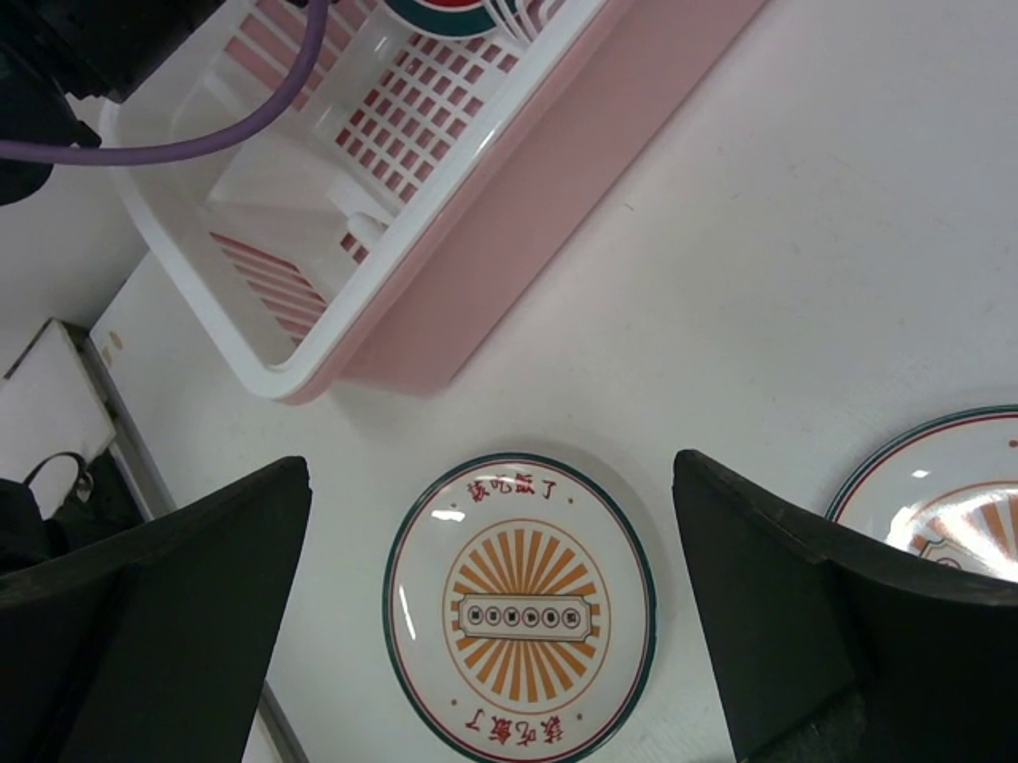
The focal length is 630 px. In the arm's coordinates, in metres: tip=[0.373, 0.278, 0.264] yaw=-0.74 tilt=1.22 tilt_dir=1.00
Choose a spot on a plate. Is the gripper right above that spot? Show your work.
Plate: pixel (520, 604)
Where the gripper would land: (679, 532)
Offset right in the image ≈ -0.097 m
Offset up in the image ≈ -0.039 m
Image right, in the arm's axes = (cos(yaw), sin(yaw)) = (cos(-0.74), sin(-0.74)) = (0.738, -0.674)
Image up, in the arm's axes = (-sin(yaw), cos(yaw)) = (0.674, 0.738)
Move = offset right * image right + offset up * image up = -0.097 * (0.738, -0.674) + (-0.039) * (0.674, 0.738) = (-0.098, 0.037) m
Goal = tip + move = (0.373, 0.278) + (-0.098, 0.037) = (0.275, 0.315) m
Distance to move = sqrt((-0.098)^2 + 0.037^2) = 0.105 m
Lined up (within 0.02 m)? 0.105 >= 0.02, so no
